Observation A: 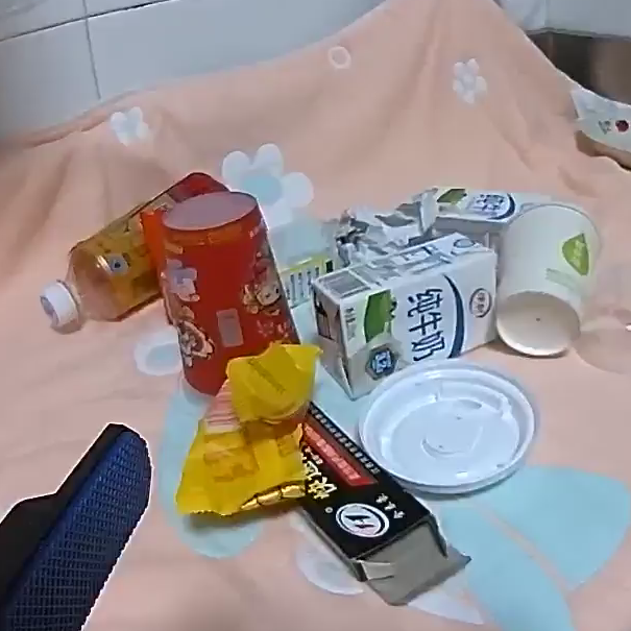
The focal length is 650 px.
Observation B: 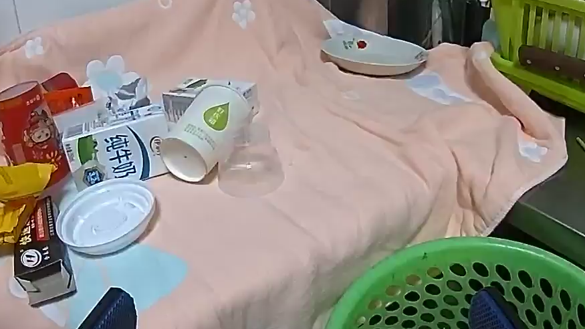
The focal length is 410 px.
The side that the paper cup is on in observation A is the right.
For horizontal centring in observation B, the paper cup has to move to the right.
